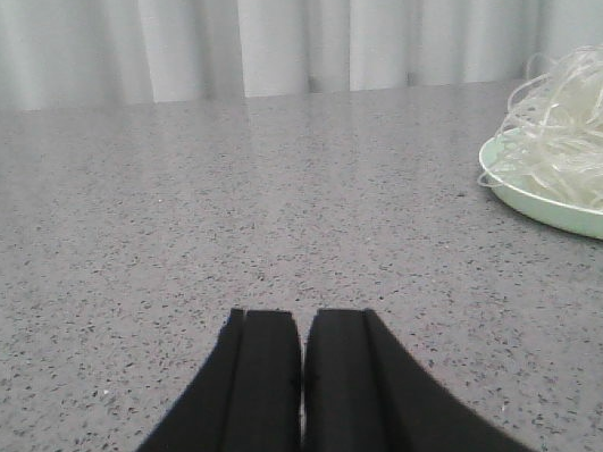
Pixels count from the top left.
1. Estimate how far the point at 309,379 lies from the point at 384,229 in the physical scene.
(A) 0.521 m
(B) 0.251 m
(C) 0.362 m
B
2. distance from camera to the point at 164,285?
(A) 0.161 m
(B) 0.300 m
B
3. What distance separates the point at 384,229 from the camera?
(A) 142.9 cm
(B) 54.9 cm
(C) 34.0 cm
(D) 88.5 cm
C
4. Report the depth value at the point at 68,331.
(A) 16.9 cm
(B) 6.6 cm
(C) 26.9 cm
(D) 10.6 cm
C
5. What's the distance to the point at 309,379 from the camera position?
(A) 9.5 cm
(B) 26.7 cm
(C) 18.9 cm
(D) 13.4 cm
A
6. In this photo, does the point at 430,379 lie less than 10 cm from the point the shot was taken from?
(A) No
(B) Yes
B
